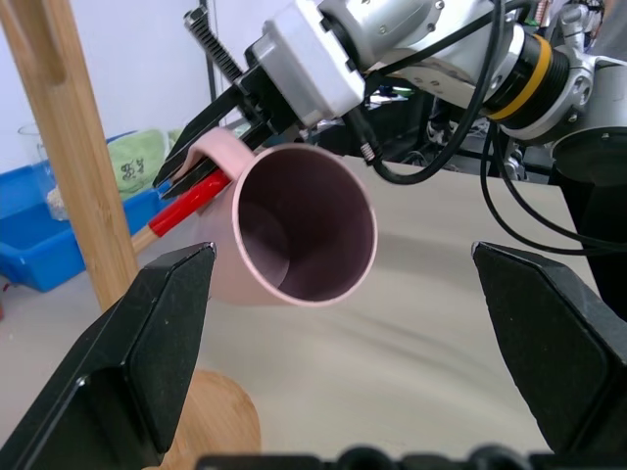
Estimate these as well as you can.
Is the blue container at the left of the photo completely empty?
No, it has things in it.
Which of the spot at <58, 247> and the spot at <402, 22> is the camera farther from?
the spot at <58, 247>
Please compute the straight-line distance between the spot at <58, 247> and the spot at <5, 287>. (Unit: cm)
~8.1 cm
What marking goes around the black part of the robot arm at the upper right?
A yellow band
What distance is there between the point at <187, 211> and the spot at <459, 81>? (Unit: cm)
~18.5 cm
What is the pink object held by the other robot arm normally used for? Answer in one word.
Drinking
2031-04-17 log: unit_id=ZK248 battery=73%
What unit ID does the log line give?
ZK248
